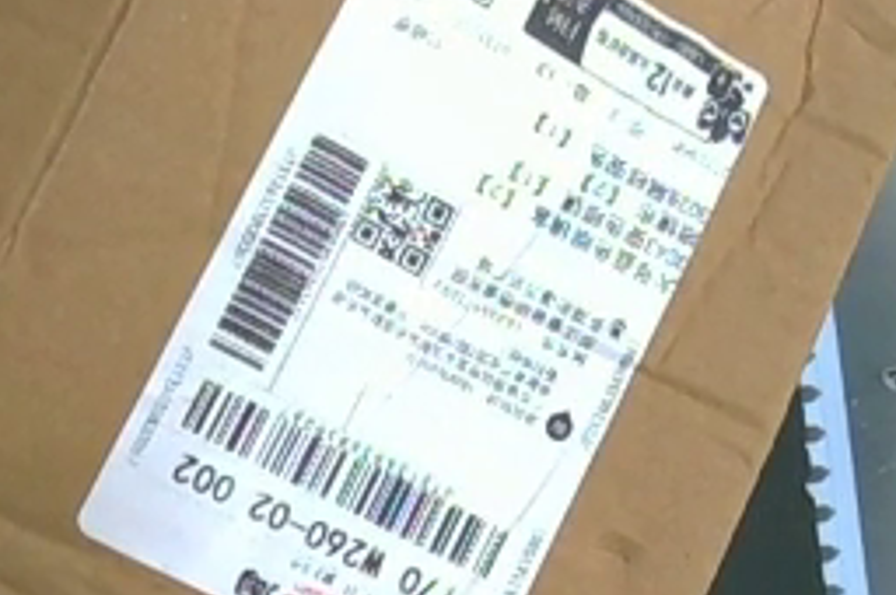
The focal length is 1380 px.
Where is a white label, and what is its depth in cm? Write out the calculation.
Pixel: (365, 428)
Opposite edges: (248, 196), (623, 384)
Size in pixels = sqrt((623 - 248)^2 + (384 - 196)^2) = 419 px
Real size ≈ 7.3 cm
Depth = focal length * real size / size in pixels = 1380 * 7.3 / 419 = 24.0 cm
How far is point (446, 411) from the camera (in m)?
0.238
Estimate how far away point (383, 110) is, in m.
0.235
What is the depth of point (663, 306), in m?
0.245
